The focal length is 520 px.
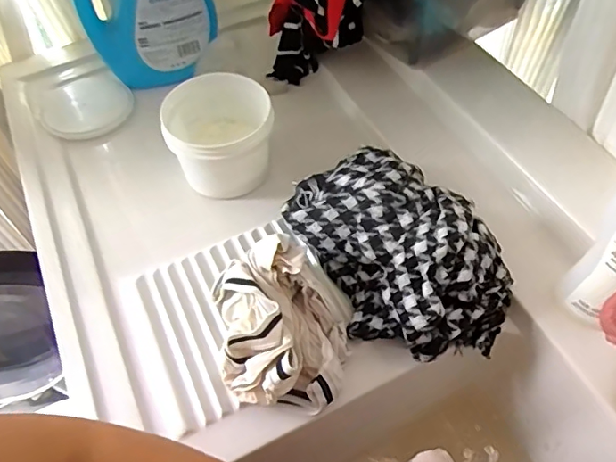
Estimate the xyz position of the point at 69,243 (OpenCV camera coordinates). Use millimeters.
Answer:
(-361, 18, 785)

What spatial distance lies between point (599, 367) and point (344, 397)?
232 millimetres

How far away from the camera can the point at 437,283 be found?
46.6 cm

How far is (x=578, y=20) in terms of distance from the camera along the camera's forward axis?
51.4 centimetres

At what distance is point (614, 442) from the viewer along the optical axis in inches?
17.91

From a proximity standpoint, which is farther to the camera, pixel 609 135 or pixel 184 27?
pixel 184 27

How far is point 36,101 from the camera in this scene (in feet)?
2.713

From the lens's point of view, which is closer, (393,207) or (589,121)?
(393,207)

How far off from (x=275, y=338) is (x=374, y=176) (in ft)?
0.632

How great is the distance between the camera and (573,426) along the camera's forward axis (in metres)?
0.488

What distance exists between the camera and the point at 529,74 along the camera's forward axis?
72.1 centimetres

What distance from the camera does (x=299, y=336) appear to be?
1.588 ft

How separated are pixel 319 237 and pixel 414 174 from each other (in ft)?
0.408

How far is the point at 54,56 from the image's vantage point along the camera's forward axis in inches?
35.61

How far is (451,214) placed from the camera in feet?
1.604

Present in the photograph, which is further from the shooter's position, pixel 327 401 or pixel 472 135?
pixel 472 135

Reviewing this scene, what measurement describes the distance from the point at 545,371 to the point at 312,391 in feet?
0.746

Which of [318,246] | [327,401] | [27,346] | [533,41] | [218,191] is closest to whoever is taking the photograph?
[327,401]

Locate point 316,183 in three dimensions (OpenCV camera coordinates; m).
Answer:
(0.010, -0.052, 0.562)

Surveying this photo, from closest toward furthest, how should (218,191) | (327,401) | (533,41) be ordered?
(327,401) < (218,191) < (533,41)

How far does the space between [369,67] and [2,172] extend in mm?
619

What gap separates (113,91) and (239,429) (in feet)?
1.784

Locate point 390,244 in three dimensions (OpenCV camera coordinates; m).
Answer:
(0.080, 0.013, 0.499)
